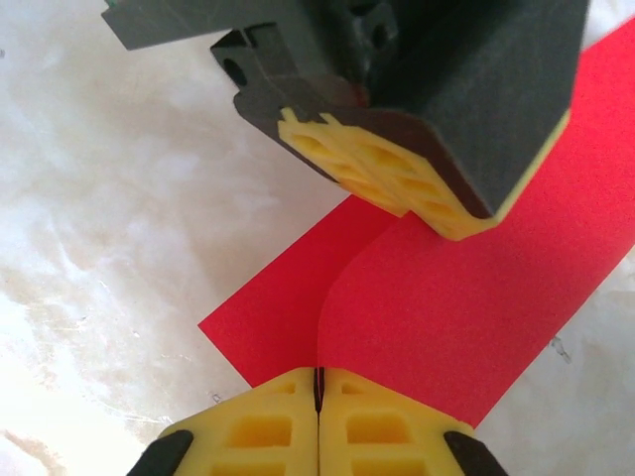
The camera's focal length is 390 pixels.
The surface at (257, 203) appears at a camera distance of 14.0 cm.
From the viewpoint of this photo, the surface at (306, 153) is 9.1 cm away.
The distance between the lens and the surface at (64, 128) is 13.1 cm.
